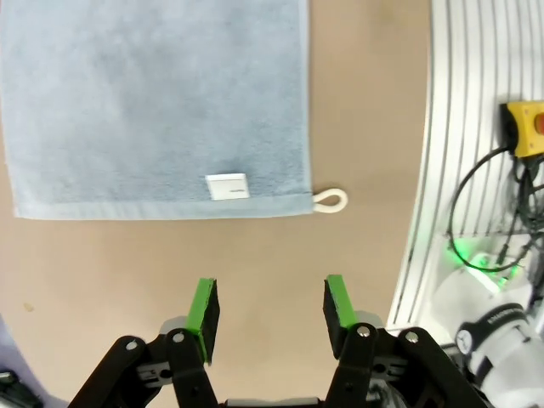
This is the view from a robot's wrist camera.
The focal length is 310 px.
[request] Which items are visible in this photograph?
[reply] A pale blue towel with a white label and a hanging loop, a black gripper with green fingertips, a yellow and black device, black cables and part of a white machine are visible.
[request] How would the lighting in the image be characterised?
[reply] Bright, with some glare on the right
[request] What's nearer the camera in this picture, point <338, 150> or point <445, 256>?
[reply] point <338, 150>
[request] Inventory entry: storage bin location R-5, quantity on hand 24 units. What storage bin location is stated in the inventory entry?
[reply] The stated storage bin location is R-5.
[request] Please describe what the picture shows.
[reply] The picture shows an open gripper above a tan surface on which a folded or flat cloth lies, with a ridged pale panel and equipment along the right side.
